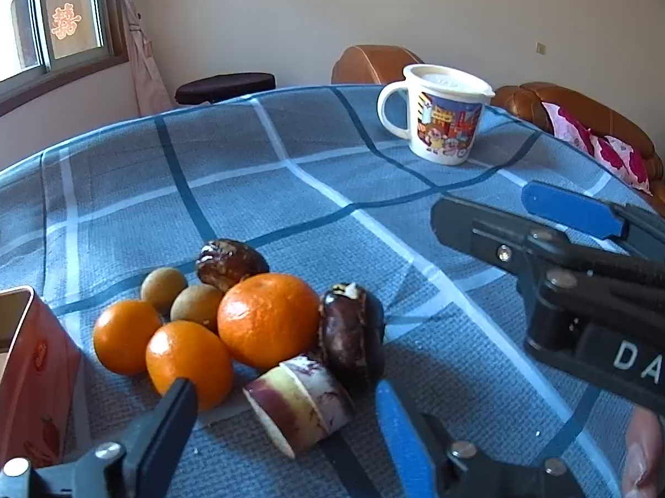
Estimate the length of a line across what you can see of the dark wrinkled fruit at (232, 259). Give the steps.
Real size ~ 3.3 cm
Opposite edges: (196, 276), (254, 249)
Size in the image = sqrt((254 - 196)**2 + (276 - 249)**2) = 64 px
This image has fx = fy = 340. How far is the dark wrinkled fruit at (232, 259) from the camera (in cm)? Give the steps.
Depth = focal length * real size / size in the image = 340 * 3.3 / 64 = 17.5 cm
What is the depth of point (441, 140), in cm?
30.1
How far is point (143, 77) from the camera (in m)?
1.719
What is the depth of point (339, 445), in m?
0.127
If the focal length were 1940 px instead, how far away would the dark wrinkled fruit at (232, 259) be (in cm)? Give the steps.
Depth = focal length * real size / size in the image = 1940 * 3.3 / 64 = 100.0 cm
